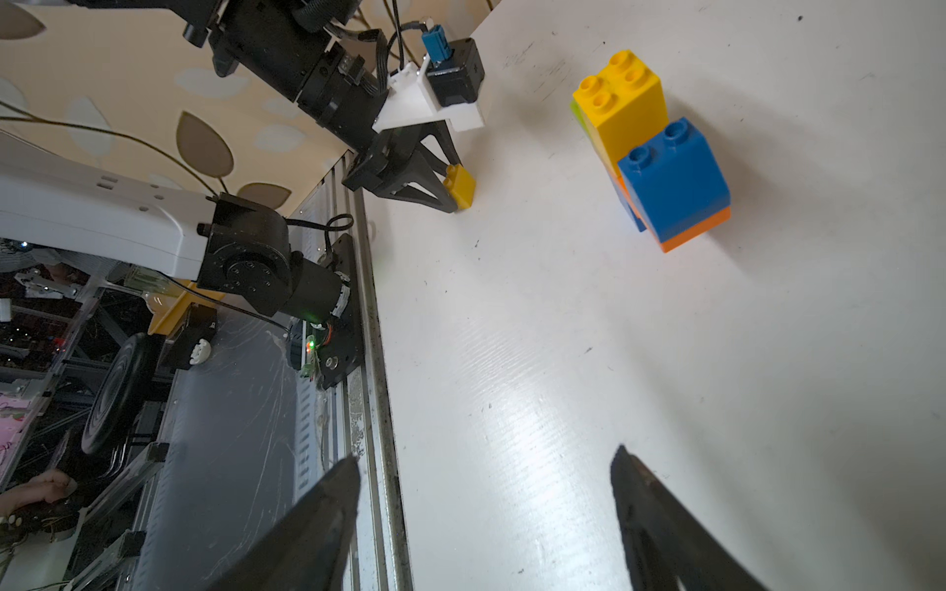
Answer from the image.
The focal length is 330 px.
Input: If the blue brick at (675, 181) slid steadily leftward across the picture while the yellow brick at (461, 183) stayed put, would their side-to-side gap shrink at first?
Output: Yes
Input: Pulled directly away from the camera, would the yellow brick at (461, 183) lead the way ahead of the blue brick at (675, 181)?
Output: Yes
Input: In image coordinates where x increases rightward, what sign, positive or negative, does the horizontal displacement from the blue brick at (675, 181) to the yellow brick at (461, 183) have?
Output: Negative
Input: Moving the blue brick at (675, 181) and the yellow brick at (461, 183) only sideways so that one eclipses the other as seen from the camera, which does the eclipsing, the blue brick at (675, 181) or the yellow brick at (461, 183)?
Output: The blue brick
